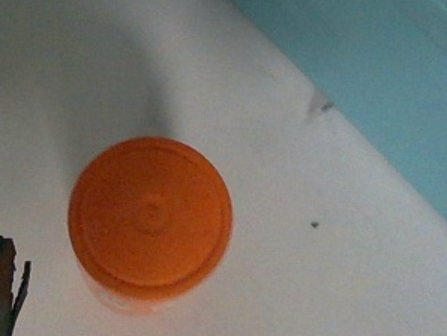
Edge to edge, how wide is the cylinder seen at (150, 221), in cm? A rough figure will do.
4 cm
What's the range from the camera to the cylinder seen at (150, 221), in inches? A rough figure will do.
6 in
